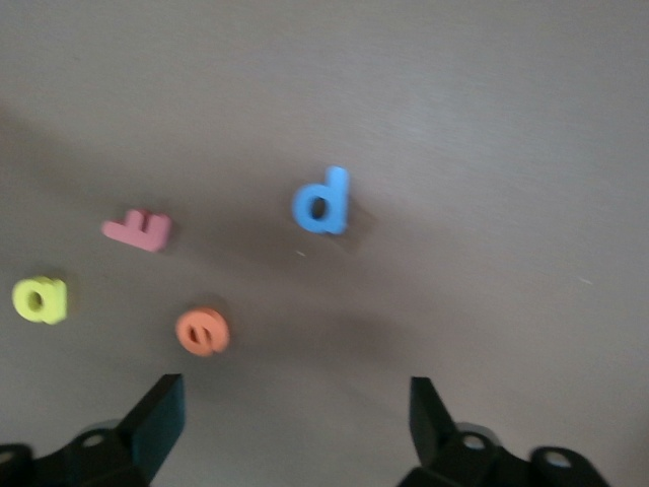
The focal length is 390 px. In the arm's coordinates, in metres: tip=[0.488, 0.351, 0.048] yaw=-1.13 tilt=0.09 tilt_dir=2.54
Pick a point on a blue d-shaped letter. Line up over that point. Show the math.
Blue d-shaped letter: pixel (332, 192)
Spot straight below the gripper: (313, 337)
Error right in the picture ≈ 0.012 m
Error up in the picture ≈ 0.081 m
Picture right, in the arm's axes = (cos(yaw), sin(yaw)) = (cos(-1.13), sin(-1.13)) = (0.427, -0.904)
Picture up, in the arm's axes = (-sin(yaw), cos(yaw)) = (0.904, 0.427)
Move = error right * picture right + error up * picture up = 0.012 * (0.427, -0.904) + 0.081 * (0.904, 0.427) = (0.078, 0.024) m
New position = tip + move = (0.488, 0.351) + (0.078, 0.024) = (0.566, 0.375) m
Distance to move = sqrt(0.078^2 + 0.024^2) = 0.082 m
Lined up to begin with (within 0.02 m)? 0.082 >= 0.02, so no
